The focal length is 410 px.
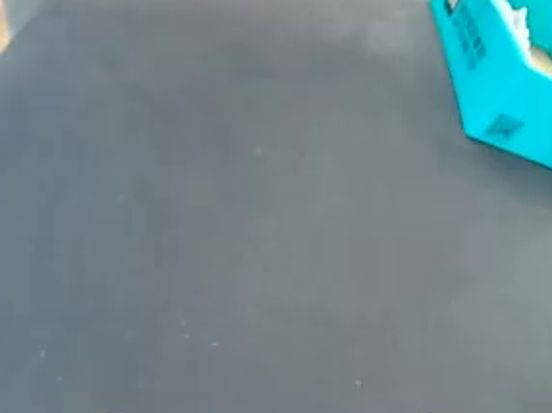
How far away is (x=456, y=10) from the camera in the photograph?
552 mm

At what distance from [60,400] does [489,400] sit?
1.287 ft

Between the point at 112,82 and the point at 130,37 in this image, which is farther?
the point at 130,37

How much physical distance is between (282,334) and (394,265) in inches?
5.14

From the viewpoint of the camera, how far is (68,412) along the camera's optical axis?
265 millimetres

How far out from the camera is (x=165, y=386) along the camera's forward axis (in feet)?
0.95

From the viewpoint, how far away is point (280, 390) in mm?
303

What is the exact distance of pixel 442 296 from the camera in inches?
14.57

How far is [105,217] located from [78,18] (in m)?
0.35

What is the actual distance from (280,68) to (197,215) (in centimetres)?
23.1

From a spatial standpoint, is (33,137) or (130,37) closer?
(33,137)

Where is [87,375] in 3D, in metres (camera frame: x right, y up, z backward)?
(-0.155, -0.132, -0.284)

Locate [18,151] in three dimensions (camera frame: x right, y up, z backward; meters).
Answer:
(-0.279, 0.072, -0.379)

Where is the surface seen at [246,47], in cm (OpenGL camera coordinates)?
(-3.8, 21.0, -50.4)

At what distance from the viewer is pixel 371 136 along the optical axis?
457mm

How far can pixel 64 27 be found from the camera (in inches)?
19.35

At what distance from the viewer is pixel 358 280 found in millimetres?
363

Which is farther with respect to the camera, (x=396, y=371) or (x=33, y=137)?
(x=33, y=137)

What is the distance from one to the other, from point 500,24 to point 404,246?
0.32 metres

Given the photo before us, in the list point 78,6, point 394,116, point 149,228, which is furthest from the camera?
point 78,6

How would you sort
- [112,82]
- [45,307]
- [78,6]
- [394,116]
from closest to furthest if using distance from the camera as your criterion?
[45,307] → [112,82] → [394,116] → [78,6]

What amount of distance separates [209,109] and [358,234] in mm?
210

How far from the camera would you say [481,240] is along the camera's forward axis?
41.3 centimetres
